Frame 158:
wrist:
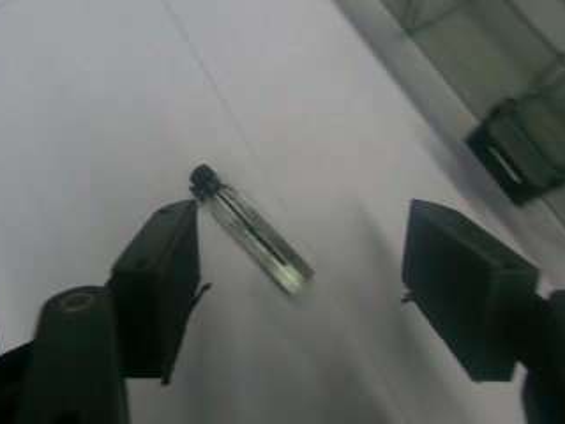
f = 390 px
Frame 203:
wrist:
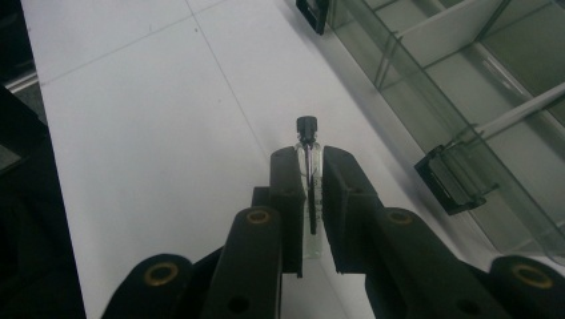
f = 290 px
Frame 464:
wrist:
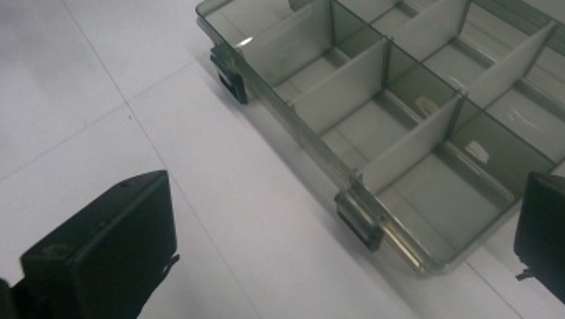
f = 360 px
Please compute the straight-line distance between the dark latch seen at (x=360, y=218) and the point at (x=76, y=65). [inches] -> approx. 9.6 inches
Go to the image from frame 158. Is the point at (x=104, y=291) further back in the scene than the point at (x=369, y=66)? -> no
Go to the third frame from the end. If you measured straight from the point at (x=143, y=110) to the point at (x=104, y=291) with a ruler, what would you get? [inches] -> approx. 3.7 inches
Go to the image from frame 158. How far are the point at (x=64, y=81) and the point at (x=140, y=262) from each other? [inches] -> approx. 4.6 inches
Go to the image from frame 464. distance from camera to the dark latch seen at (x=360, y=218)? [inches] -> approx. 6.0 inches
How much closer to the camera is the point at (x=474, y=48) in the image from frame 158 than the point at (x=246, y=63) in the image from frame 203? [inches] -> 2.5 inches
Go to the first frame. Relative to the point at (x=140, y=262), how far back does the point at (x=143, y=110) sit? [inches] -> approx. 2.9 inches
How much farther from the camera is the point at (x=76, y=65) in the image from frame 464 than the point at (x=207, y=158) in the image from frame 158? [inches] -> 5.5 inches
